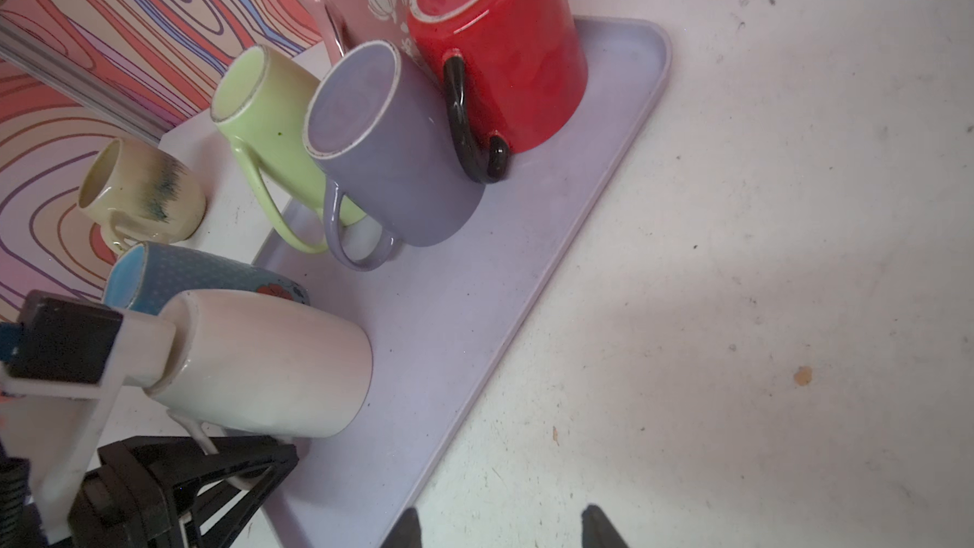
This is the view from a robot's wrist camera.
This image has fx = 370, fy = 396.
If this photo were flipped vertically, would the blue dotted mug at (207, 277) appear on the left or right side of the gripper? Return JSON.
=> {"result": "left"}
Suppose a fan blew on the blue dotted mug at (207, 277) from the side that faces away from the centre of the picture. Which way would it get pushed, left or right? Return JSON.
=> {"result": "right"}
